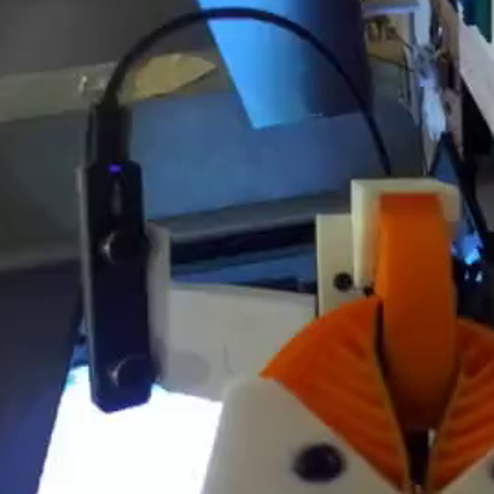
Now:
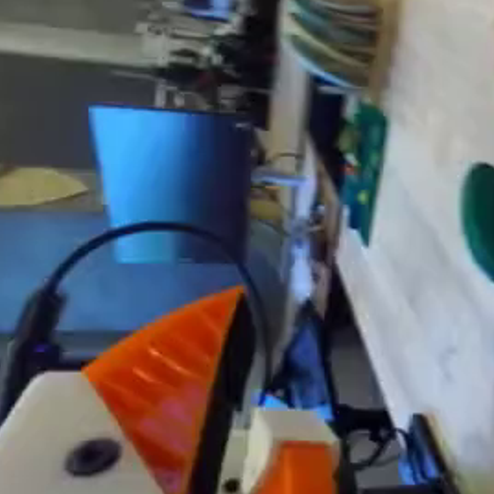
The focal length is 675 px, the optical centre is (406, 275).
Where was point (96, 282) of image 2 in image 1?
[243, 154]
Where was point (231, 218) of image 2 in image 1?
[350, 59]
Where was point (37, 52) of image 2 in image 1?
out of view
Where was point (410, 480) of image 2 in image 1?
out of view
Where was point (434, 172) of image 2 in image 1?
out of view
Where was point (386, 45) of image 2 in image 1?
out of view
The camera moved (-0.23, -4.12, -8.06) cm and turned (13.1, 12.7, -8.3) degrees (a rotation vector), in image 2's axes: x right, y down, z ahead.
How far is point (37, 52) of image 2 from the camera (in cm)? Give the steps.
Same point in image 1: out of view, so can't triangulate
Depth ≈ 405.4 cm
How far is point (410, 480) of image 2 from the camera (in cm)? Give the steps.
Same point in image 1: out of view, so can't triangulate
Depth ≈ 61.3 cm
